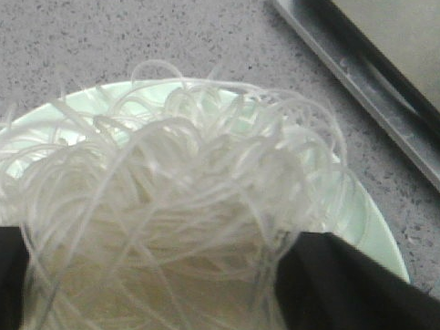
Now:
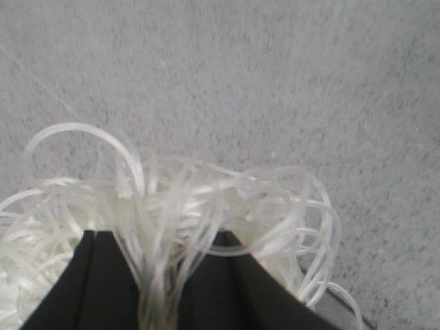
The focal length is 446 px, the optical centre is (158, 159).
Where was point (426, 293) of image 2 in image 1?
out of view
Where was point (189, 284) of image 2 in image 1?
on the gripper
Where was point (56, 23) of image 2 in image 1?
out of view
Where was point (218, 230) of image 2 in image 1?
moved
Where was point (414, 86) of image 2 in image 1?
out of view
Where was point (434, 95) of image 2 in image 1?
out of view
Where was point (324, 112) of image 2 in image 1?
out of view
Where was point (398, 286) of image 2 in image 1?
out of view
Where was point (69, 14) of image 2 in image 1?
out of view
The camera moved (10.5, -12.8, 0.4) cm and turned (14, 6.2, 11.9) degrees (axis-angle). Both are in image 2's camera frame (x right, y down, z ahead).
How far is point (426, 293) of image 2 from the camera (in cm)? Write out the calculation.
Same point in image 1: out of view, so can't triangulate
Depth by eye: about 24.3 cm
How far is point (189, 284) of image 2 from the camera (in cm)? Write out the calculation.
Same point in image 1: it moves with the camera, so can't triangulate
Depth by eye: about 9.5 cm
